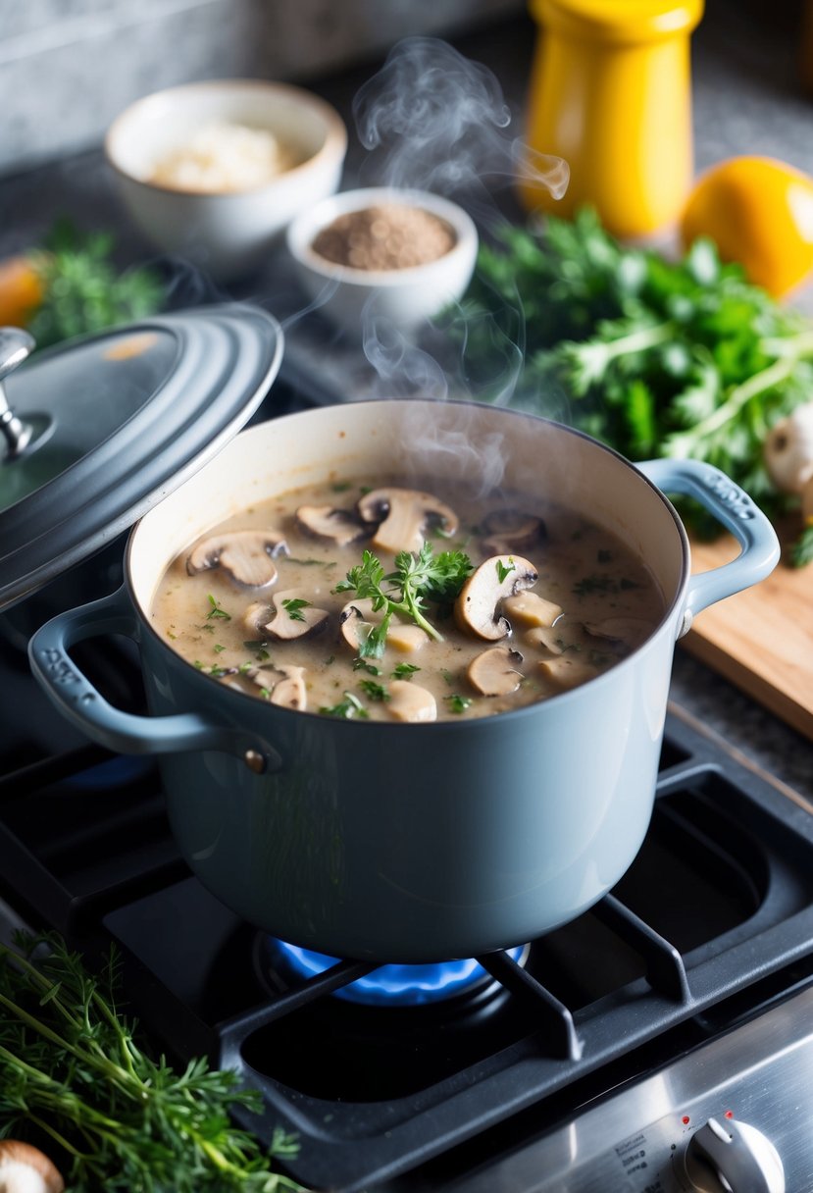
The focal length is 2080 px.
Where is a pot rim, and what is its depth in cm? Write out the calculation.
Position in the image: (443, 723)
Opposite edges: (148, 633), (686, 556)
Size in pixels = √((686 - 148)² + (633 - 556)²) = 543 px
Physical size ≈ 19.5 cm
Depth = focal length × physical size / size in pixels = 2080 × 19.5 / 543 = 74.7 cm
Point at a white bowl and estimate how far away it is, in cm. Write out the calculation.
Position in the image: (225, 213)
Opposite edges: (120, 191), (346, 141)
Size in pixels = √((346 - 120)² + (191 - 141)²) = 231 px
Physical size ≈ 14.8 cm
Depth = focal length × physical size / size in pixels = 2080 × 14.8 / 231 = 133.3 cm
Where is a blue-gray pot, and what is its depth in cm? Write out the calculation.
Position in the image: (435, 783)
Opposite edges: (173, 806), (775, 550)
Size in pixels = √((775 - 173)² + (806 - 550)²) = 654 px
Physical size ≈ 24.7 cm
Depth = focal length × physical size / size in pixels = 2080 × 24.7 / 654 = 78.6 cm
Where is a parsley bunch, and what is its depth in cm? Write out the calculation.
Position in the image: (405, 590)
Opposite edges: (372, 605), (469, 558)
Size in pixels = √((469 - 372)² + (605 - 558)²) = 108 px
Physical size ≈ 4.5 cm
Depth = focal length × physical size / size in pixels = 2080 × 4.5 / 108 = 86.7 cm
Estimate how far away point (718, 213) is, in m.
1.275
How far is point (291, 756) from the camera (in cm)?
75.1
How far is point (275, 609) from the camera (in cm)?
89.2
